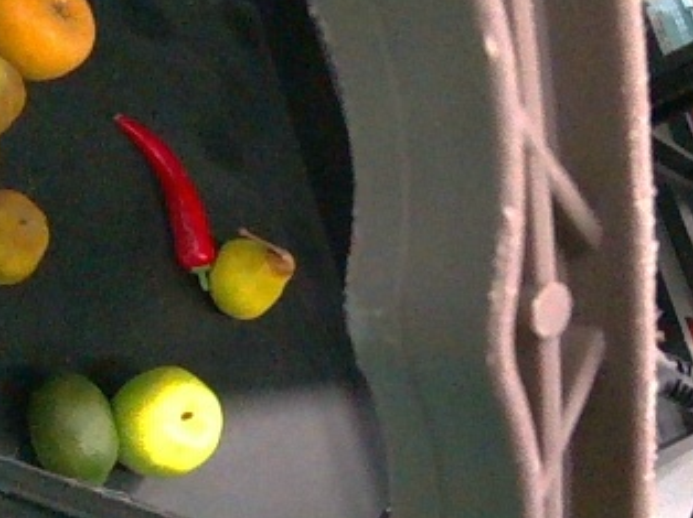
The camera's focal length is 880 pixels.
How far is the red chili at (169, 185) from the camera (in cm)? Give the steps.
True size: about 13.0 cm
Endpoints: (144, 127), (207, 270)
Size in pixels = sqrt((207 - 144)^2 + (270 - 127)^2) = 156 px
Depth = focal length * true size / size in pixels = 880 * 13.0 / 156 = 73.3 cm
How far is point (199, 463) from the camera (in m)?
0.668
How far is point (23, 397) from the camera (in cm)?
56.1
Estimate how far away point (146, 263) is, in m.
0.696
